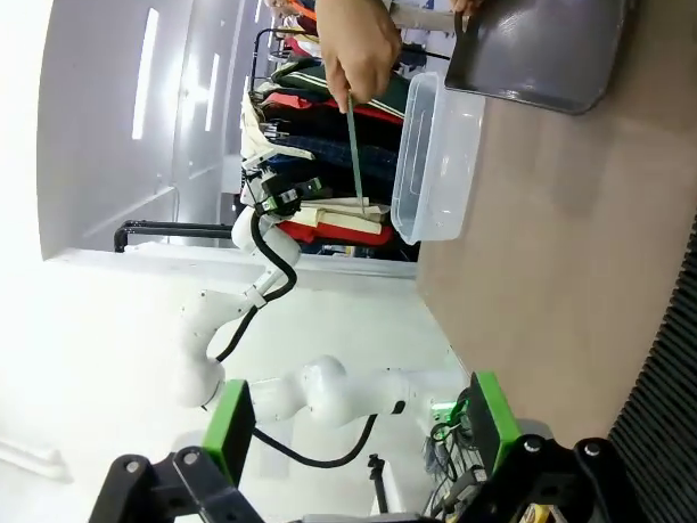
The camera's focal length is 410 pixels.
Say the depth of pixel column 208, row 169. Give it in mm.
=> 5469 millimetres
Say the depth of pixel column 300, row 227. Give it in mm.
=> 2108 millimetres
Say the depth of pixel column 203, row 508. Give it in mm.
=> 76 millimetres
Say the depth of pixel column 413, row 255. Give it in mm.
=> 2510 millimetres
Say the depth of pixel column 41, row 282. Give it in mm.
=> 1867 millimetres
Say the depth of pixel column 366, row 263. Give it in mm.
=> 2355 millimetres
